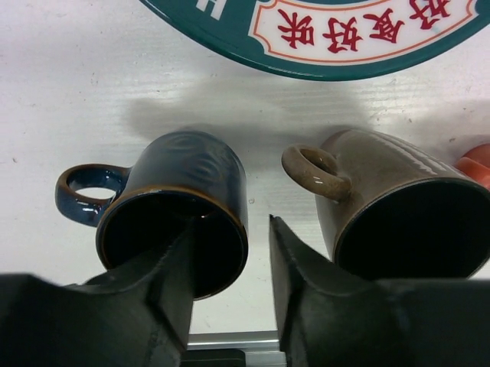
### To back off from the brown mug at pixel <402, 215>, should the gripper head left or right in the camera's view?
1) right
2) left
2

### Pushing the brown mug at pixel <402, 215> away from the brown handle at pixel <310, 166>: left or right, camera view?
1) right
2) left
1

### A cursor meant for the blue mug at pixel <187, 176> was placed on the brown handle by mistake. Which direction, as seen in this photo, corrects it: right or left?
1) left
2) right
1

